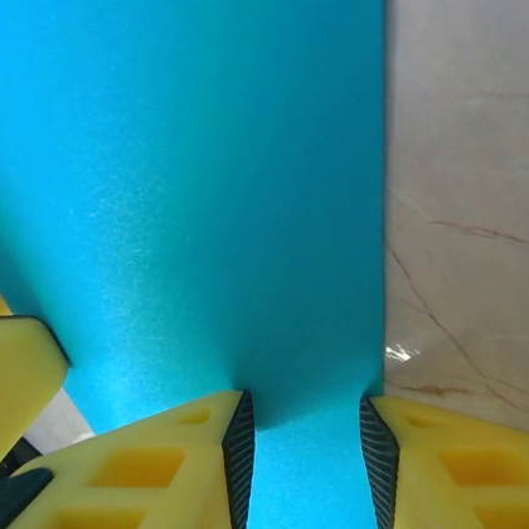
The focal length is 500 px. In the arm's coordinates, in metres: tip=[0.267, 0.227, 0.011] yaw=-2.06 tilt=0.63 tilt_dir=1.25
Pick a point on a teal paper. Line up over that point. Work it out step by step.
Teal paper: pixel (146, 103)
Going straight down, the gripper lands at: (317, 408)
Offset right in the image ≈ -0.028 m
Offset up in the image ≈ 0.055 m
Image right, in the arm's axes = (cos(yaw), sin(yaw)) = (cos(-2.06), sin(-2.06)) = (-0.470, -0.883)
Image up, in the arm's axes = (-sin(yaw), cos(yaw)) = (0.883, -0.470)
Move = offset right * image right + offset up * image up = -0.028 * (-0.470, -0.883) + 0.055 * (0.883, -0.470) = (0.062, -0.001) m
New position = tip + move = (0.267, 0.227) + (0.062, -0.001) = (0.329, 0.226) m
Distance to move = sqrt(0.062^2 + (-0.001)^2) = 0.062 m
Lined up before the move (within 0.02 m)? 0.062 >= 0.02, so no
